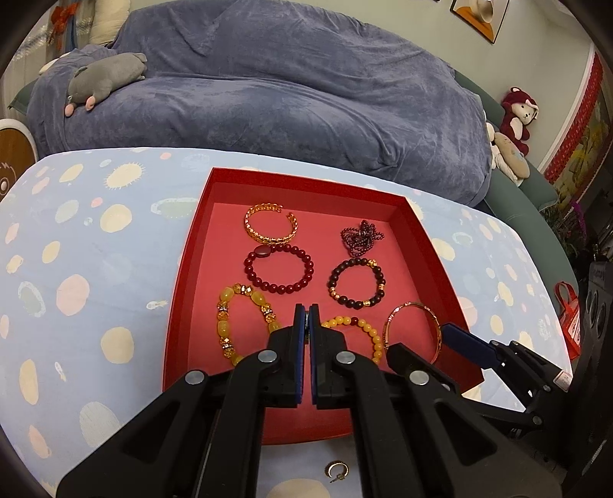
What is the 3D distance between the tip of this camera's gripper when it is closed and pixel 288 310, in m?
0.075

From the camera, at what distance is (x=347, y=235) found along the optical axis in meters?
0.275

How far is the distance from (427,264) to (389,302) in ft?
0.199

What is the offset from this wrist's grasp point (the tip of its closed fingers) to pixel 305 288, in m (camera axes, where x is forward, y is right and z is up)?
(0.090, -0.001, -0.002)

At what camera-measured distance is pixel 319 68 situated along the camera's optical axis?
33.59 inches

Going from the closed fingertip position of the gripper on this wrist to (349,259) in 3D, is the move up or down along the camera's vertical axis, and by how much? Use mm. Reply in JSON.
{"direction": "up", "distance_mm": 23}

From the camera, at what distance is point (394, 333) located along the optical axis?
0.210 metres

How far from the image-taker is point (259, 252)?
22.6 centimetres

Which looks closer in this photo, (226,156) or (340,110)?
(226,156)

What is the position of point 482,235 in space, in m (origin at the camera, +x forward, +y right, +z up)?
(0.400, 0.372, 0.029)

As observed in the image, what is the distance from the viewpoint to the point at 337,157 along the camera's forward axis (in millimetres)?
772

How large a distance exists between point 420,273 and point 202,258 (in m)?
0.234

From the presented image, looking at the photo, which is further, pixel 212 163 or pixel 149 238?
pixel 212 163

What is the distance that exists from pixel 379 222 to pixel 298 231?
120 millimetres

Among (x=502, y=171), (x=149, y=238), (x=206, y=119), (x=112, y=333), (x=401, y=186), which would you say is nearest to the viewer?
(x=112, y=333)

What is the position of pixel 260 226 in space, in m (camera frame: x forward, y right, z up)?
(0.253, -0.051, 0.025)

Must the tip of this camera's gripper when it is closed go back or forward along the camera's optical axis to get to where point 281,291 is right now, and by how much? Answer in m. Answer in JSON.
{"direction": "forward", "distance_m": 0.077}

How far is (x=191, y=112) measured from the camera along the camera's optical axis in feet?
1.956

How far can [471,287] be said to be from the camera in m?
0.285

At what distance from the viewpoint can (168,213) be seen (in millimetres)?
235

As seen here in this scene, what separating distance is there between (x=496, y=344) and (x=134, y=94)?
1110mm

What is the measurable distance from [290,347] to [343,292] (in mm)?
146

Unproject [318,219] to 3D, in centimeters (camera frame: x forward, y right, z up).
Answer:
(28.4, 1.4, 3.6)

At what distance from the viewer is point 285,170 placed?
34.2 cm

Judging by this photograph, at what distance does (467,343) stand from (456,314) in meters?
0.056

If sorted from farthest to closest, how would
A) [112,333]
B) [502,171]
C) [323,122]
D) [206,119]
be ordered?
1. [502,171]
2. [323,122]
3. [206,119]
4. [112,333]
